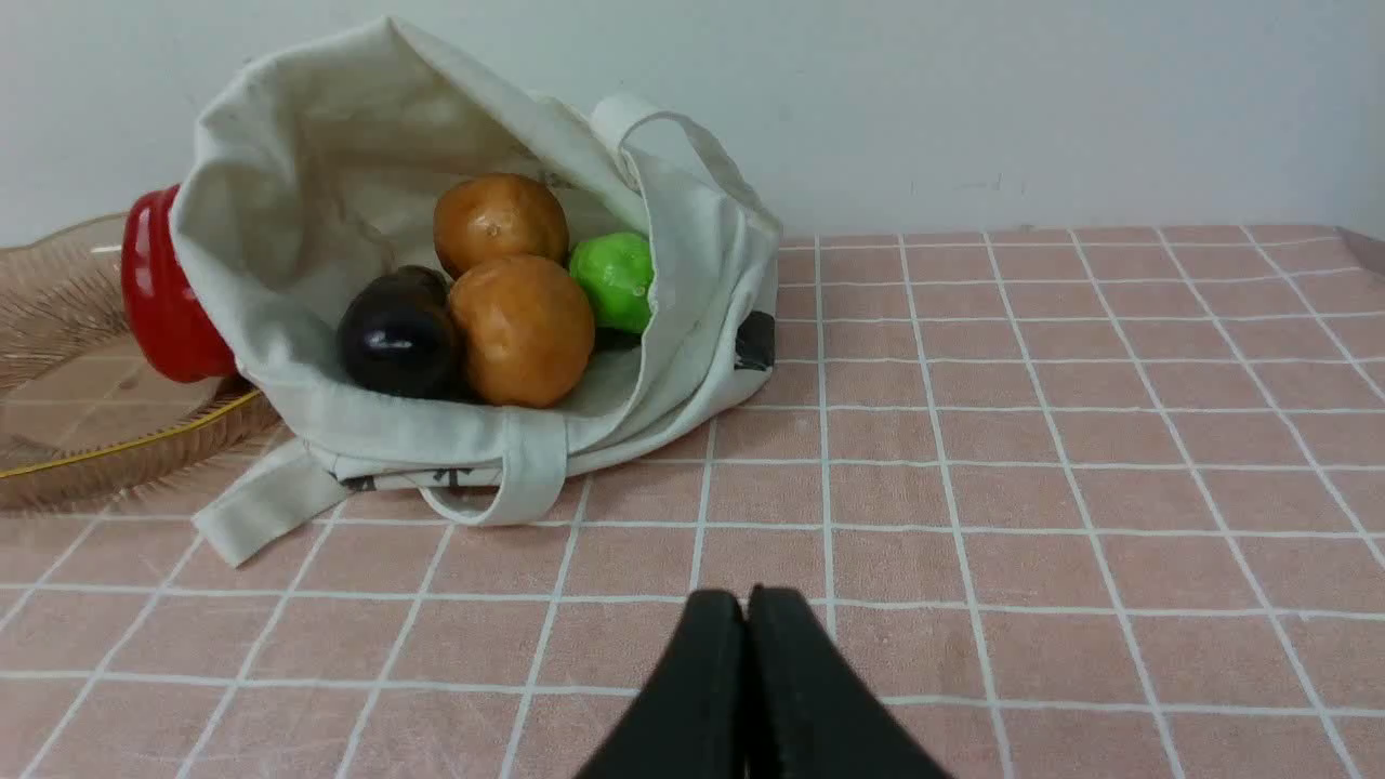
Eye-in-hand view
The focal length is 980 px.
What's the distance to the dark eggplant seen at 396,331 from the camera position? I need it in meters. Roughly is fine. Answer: ~0.35 meters
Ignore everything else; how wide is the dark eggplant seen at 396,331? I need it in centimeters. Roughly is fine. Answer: ~4 centimeters
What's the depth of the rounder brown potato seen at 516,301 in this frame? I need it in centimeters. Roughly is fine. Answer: ~37 centimeters
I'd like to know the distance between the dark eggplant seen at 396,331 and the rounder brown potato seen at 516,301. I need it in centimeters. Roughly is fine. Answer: ~5 centimeters
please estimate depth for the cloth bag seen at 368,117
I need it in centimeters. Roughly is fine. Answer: ~41 centimeters
